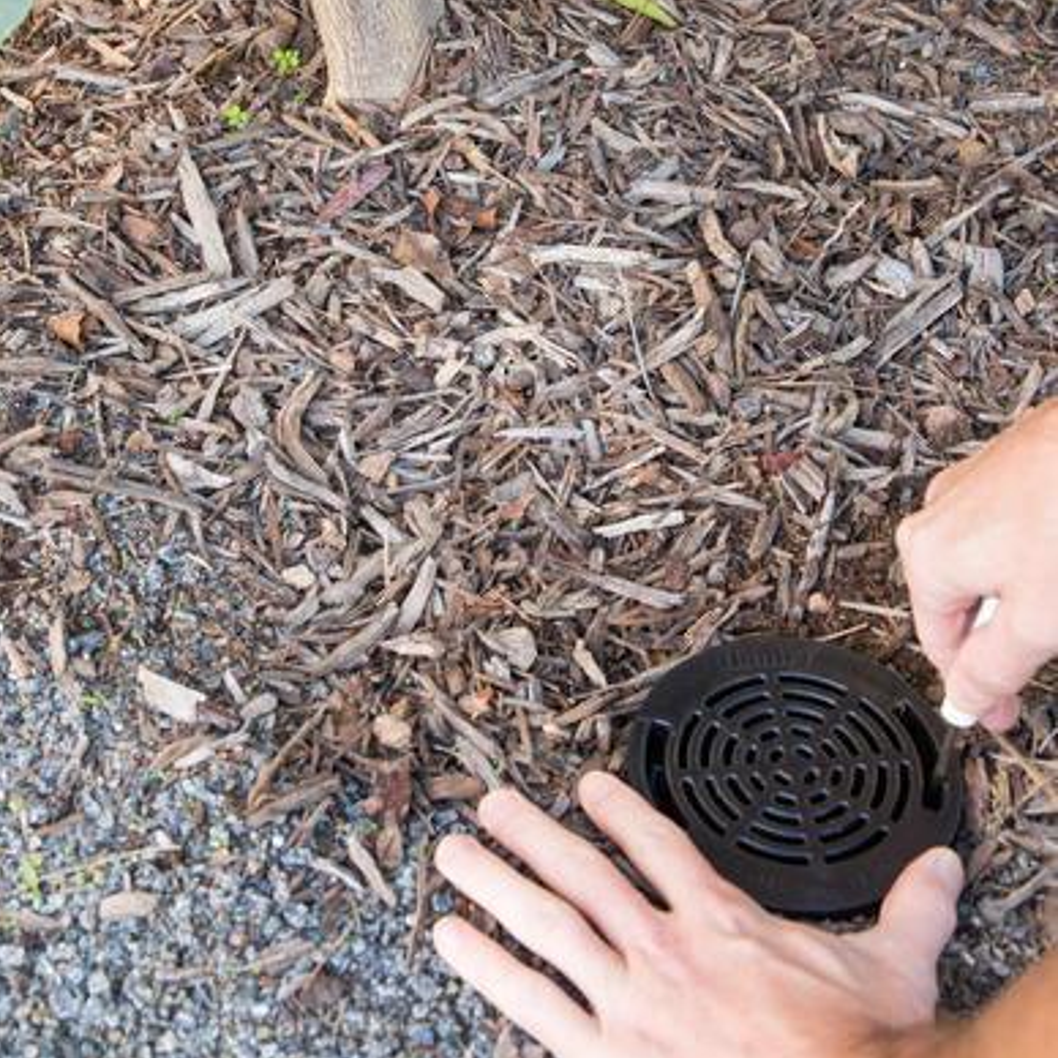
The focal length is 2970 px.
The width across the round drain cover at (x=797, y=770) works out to 117 mm.
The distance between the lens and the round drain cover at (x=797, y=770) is 1037 mm.
